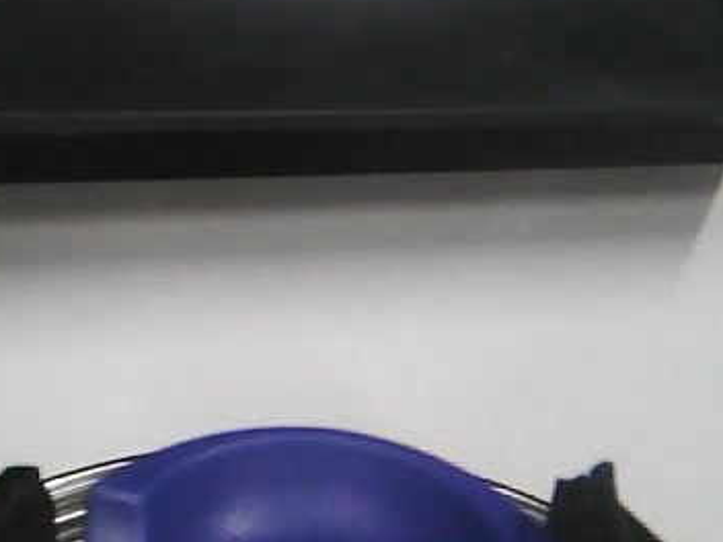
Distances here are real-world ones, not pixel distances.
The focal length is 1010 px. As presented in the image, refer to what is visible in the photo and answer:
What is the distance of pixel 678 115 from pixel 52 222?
0.817 feet

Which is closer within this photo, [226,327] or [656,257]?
[226,327]

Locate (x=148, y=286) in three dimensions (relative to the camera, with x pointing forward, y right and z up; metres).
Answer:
(0.410, -0.087, -0.006)

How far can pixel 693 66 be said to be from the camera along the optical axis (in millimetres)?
425

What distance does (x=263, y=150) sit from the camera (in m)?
0.347

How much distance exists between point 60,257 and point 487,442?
21.5 cm

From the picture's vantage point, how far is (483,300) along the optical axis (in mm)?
467

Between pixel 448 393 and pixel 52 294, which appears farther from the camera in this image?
pixel 448 393

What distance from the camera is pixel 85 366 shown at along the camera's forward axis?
406mm

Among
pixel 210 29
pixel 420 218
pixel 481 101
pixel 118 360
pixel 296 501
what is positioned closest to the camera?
pixel 296 501

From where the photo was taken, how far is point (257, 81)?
356 millimetres

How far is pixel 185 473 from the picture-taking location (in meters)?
0.121

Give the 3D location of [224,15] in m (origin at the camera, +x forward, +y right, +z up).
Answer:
(0.357, -0.049, 0.091)

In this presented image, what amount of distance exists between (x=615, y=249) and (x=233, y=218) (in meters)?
0.186

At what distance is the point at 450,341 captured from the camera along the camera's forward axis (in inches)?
18.30

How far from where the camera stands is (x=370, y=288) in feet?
1.464

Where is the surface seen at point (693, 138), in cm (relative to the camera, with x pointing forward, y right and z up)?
(41.1, 13.1, 5.3)

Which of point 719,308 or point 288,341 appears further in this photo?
point 719,308

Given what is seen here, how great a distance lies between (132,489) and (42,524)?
0.052ft

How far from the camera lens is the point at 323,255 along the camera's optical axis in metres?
0.435

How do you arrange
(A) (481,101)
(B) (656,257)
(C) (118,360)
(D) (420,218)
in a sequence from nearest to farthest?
(A) (481,101) < (C) (118,360) < (D) (420,218) < (B) (656,257)

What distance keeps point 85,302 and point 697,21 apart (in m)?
0.279

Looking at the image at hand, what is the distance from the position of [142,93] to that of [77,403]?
139 mm
